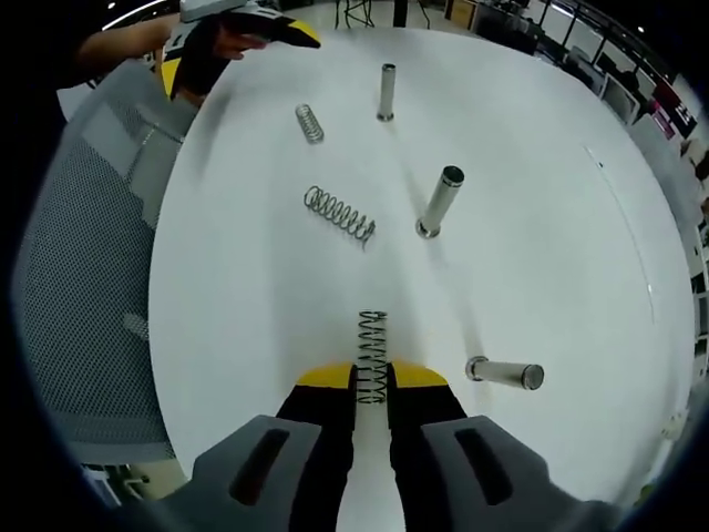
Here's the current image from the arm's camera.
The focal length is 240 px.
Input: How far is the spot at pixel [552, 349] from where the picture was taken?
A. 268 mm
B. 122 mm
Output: B.
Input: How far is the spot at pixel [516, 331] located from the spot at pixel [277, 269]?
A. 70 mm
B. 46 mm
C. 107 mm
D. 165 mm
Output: D.
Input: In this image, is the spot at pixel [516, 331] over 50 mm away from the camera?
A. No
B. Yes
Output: B.
